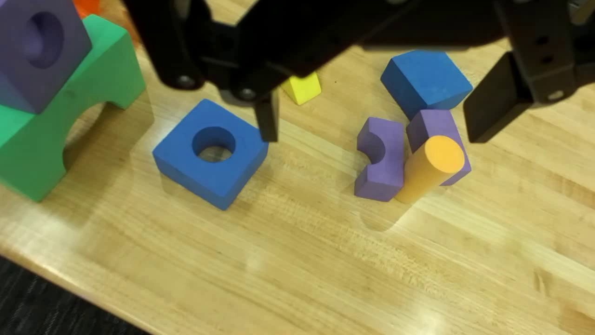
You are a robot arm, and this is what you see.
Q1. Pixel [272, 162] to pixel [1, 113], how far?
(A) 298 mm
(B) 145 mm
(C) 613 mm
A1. B

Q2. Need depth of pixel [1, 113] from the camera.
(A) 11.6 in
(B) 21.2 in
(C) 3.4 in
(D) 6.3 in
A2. D

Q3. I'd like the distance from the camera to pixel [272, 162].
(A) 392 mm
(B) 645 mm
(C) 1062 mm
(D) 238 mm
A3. D

